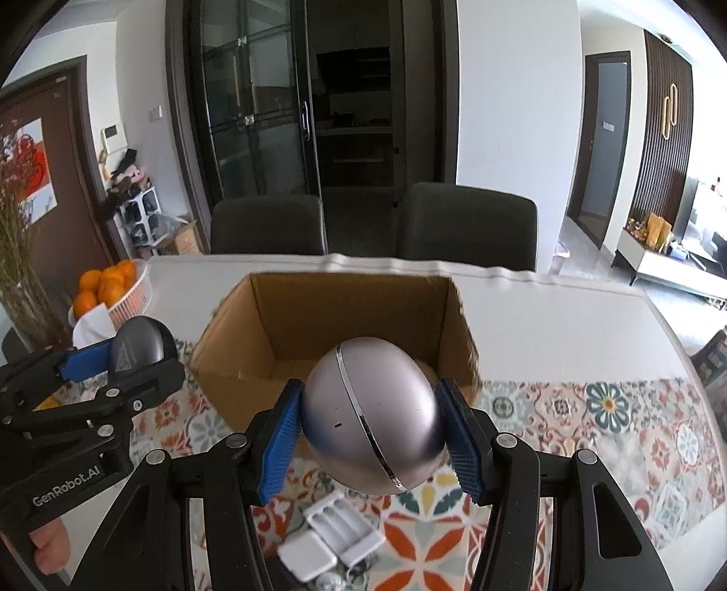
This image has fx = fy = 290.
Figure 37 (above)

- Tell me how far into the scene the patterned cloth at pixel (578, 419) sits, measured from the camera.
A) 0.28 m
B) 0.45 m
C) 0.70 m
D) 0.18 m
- A
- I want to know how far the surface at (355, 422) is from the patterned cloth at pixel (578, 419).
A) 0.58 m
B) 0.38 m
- B
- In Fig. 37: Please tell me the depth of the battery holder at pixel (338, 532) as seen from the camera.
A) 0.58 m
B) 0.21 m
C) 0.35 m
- B
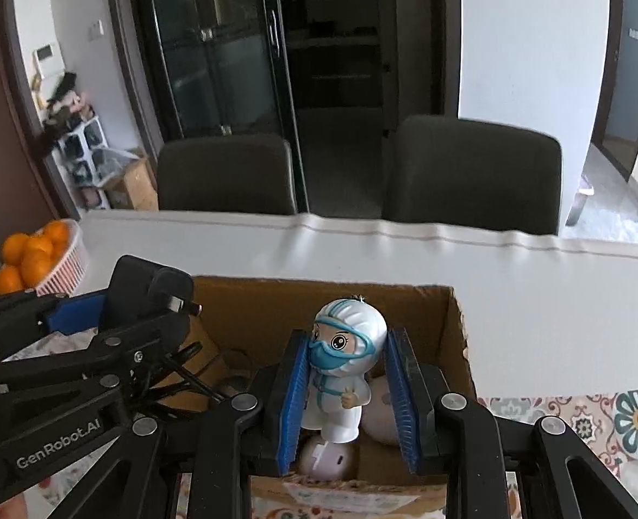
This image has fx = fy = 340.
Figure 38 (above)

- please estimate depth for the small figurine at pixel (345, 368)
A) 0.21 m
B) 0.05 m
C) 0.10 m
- C
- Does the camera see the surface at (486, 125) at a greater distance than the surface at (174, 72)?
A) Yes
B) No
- B
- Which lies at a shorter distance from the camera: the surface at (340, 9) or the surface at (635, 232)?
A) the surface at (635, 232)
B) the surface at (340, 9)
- A
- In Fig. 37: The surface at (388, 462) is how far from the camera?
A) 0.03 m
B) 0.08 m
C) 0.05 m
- B
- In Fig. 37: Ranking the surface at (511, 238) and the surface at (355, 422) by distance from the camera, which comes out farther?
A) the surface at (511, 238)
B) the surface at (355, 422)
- A
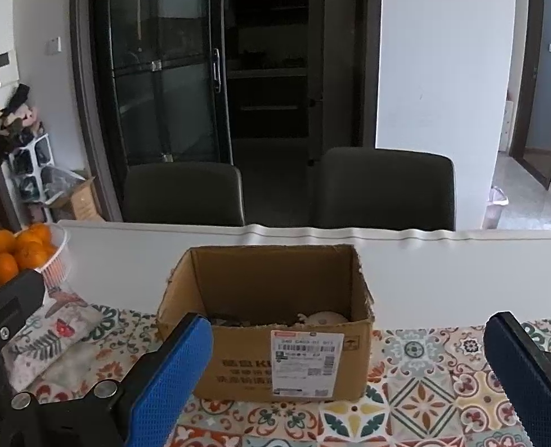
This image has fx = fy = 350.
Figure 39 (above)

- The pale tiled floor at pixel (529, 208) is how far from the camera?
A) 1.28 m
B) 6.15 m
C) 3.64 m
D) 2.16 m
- D
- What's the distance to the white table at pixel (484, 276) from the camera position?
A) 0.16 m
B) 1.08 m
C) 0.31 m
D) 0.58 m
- D
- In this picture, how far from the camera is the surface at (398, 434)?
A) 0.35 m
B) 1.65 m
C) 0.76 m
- A
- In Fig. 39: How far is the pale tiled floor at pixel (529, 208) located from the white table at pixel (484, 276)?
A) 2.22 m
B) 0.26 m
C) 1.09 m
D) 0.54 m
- A
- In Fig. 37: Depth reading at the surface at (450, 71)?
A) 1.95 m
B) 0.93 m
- B
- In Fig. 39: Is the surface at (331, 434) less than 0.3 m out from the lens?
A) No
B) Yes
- A
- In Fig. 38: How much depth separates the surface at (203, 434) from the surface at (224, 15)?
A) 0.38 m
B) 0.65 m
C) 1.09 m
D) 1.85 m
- C
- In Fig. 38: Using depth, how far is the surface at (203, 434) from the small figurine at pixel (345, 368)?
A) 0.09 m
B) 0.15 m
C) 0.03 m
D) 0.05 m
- D
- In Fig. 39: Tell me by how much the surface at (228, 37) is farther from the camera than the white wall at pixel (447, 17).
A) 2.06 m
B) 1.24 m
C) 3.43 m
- A
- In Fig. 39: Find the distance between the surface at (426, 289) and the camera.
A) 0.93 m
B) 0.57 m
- B
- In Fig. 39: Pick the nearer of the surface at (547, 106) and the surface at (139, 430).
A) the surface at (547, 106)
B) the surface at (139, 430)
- B
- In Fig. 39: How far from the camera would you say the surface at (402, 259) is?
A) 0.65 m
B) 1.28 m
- A
